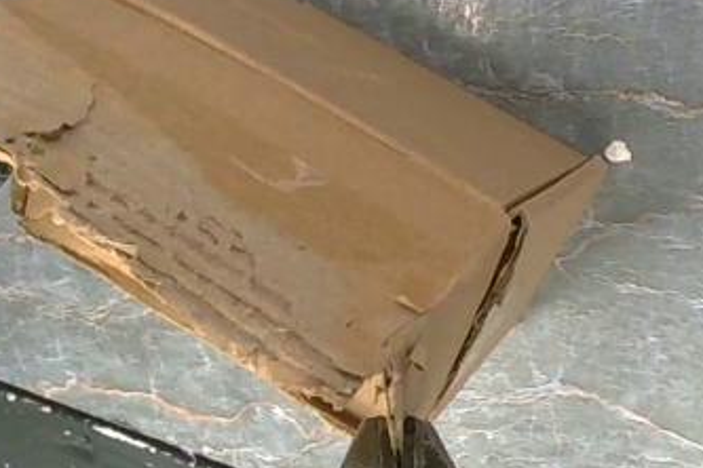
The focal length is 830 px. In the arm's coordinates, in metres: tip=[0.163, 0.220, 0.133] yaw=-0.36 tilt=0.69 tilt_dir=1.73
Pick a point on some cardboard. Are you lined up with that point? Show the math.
Cardboard: pixel (336, 216)
Going straight down, the gripper lands at: (545, 288)
Error right in the picture ≈ -0.011 m
Error up in the picture ≈ 0.040 m
Picture right, in the arm's axes = (cos(yaw), sin(yaw)) = (cos(-0.36), sin(-0.36)) = (0.936, -0.352)
Picture up, in the arm's axes = (-sin(yaw), cos(yaw)) = (0.352, 0.936)
Move = error right * picture right + error up * picture up = -0.011 * (0.936, -0.352) + 0.040 * (0.352, 0.936) = (0.004, 0.041) m
New position = tip + move = (0.163, 0.220) + (0.004, 0.041) = (0.167, 0.261) m
Length of the move = sqrt(0.004^2 + 0.041^2) = 0.041 m
Lined up (within 0.02 m)? 0.041 >= 0.02, so no
